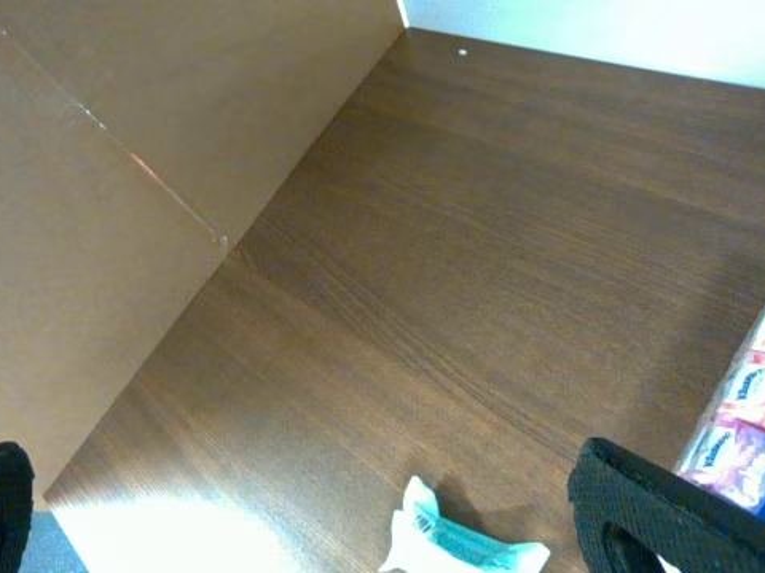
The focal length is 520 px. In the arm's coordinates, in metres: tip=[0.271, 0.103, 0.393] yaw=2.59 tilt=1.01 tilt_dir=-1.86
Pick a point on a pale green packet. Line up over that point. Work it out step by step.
Pale green packet: pixel (435, 548)
Spot straight below the gripper: (503, 547)
Gap right in the picture ≈ -0.048 m
Gap up in the picture ≈ 0.000 m
Picture right, in the arm's axes = (cos(yaw), sin(yaw)) = (cos(2.59), sin(2.59)) = (-0.852, 0.524)
Picture up, in the arm's axes = (-sin(yaw), cos(yaw)) = (-0.524, -0.852)
Move = gap right × picture right + gap up × picture up = -0.048 × (-0.852, 0.524) + 0.000 × (-0.524, -0.852) = (0.041, -0.025) m
New position = tip + move = (0.271, 0.103) + (0.041, -0.025) = (0.312, 0.078) m
Length of the move = √(0.041² + (-0.025)²) = 0.048 m
Lined up to begin with (within 0.02 m)? 0.048 ≥ 0.02, so no
